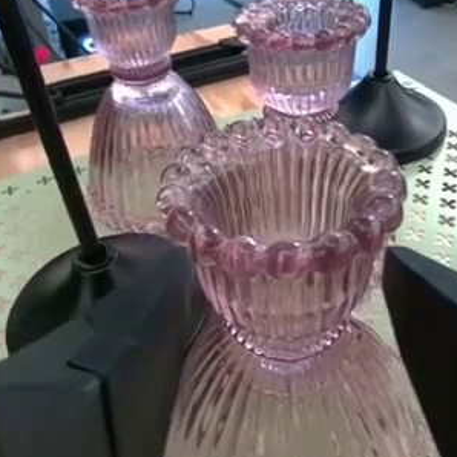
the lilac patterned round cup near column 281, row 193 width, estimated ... 0.05 metres
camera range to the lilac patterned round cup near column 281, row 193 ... 0.12 metres
